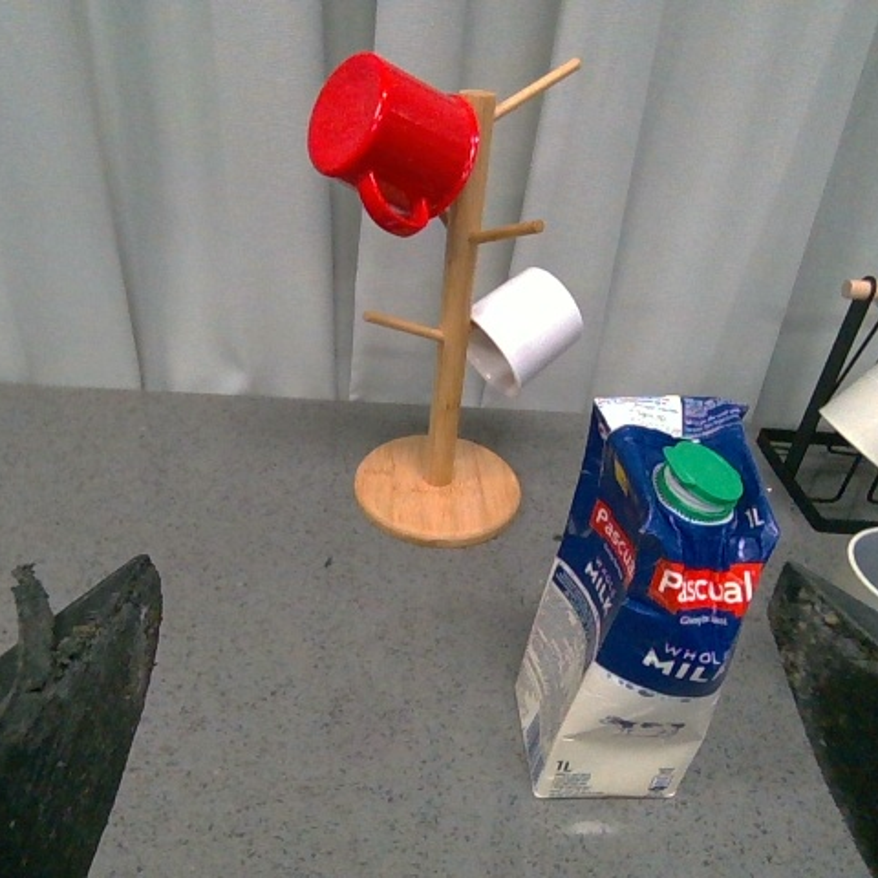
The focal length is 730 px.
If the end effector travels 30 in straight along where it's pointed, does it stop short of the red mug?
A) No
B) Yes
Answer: A)
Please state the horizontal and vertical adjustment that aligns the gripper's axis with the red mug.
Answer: left by 0.4 in, up by 0.8 in
